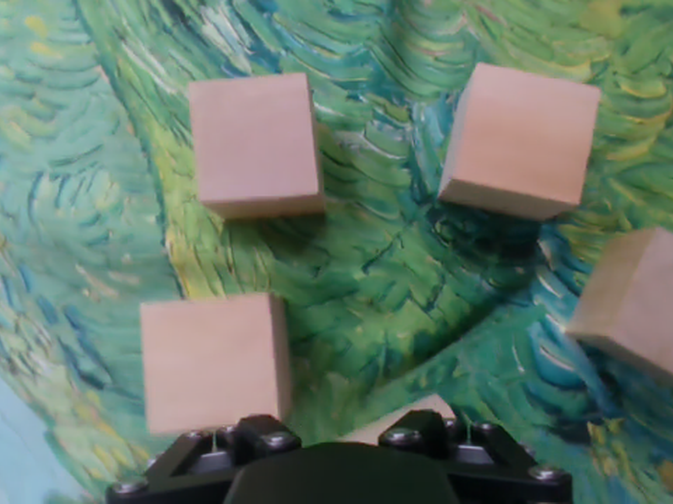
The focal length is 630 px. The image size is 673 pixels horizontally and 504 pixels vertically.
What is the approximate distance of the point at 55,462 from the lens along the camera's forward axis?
34.6cm

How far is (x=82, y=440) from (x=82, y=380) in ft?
0.105

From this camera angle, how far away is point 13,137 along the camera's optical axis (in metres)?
0.364

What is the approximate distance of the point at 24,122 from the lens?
0.365 meters

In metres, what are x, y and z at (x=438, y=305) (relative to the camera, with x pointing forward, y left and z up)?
(0.341, -0.055, -0.029)

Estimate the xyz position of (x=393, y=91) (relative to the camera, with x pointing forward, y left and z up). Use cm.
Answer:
(35.8, -3.2, 9.1)

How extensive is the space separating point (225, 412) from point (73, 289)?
126 millimetres

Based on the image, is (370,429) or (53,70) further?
(53,70)

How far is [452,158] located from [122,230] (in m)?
0.184

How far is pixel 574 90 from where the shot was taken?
0.978 ft

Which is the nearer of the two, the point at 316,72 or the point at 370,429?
the point at 370,429

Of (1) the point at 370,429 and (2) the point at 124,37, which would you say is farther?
(2) the point at 124,37

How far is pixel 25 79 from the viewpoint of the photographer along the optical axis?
0.367 metres

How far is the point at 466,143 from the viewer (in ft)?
0.977

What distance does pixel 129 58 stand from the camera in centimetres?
36.7

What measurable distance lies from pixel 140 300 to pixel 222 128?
0.371ft

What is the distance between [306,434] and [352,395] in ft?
0.107

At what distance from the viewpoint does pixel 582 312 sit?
1.086 feet

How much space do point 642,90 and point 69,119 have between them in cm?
32.5

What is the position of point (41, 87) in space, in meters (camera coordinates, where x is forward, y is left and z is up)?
(0.366, 0.168, 0.094)

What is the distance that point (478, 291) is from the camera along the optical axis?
1.127ft
